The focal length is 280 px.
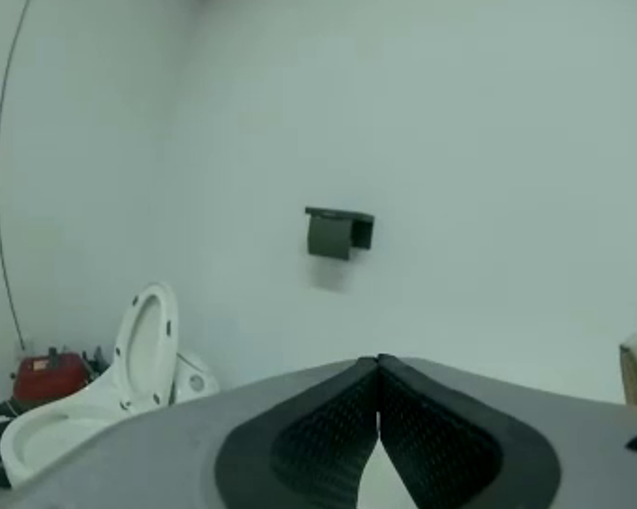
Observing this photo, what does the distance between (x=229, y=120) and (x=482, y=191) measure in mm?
1010

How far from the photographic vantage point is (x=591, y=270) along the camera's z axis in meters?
0.52

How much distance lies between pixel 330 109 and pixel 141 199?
103.8 centimetres

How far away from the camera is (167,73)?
1.26 meters

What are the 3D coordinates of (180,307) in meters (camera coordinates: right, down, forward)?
(-0.610, 0.242, 1.229)

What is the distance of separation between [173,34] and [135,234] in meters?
1.08

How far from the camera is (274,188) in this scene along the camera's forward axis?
0.98 metres

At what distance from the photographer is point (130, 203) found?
1.26 metres

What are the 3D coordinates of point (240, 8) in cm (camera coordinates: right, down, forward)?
(-44.7, -122.2, 112.2)

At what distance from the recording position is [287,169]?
37.40 inches

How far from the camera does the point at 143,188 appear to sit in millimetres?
1307

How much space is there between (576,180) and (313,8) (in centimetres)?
115.4

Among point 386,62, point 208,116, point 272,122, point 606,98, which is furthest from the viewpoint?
point 208,116

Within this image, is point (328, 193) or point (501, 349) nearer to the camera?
point (501, 349)

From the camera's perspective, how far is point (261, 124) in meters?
1.01

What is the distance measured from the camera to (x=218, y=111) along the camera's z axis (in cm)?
113.7

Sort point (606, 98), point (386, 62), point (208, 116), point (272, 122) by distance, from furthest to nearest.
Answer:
point (208, 116) > point (272, 122) > point (386, 62) > point (606, 98)

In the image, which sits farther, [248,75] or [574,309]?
[248,75]

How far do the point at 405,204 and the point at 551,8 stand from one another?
0.82 m

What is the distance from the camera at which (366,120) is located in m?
0.81

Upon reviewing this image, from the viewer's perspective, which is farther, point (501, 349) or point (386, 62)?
point (386, 62)

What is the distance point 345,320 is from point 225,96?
3.452 feet

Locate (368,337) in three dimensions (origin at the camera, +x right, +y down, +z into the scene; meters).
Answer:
(0.141, 0.248, 0.817)
